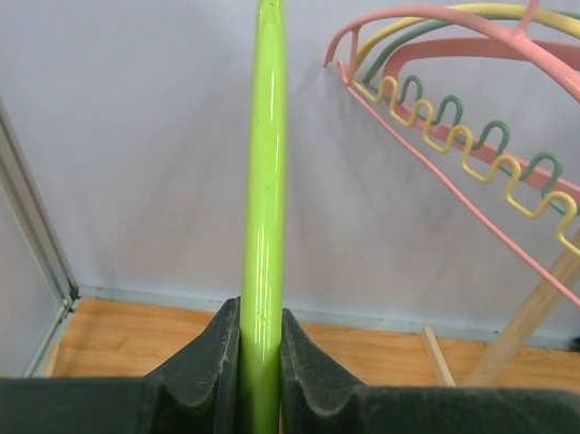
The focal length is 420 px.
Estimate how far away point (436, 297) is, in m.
0.694
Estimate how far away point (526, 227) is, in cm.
57.7
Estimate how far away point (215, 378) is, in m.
0.081
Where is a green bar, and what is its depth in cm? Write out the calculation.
Pixel: (263, 250)
Edges: (243, 257), (282, 259)
Size in pixels = √((282 − 243)² + (259 − 257)²) = 39 px
Actual size ≈ 1.1 cm
Distance = focal length × actual size ÷ size in pixels = 420 × 1.1 ÷ 39 = 11.8 cm
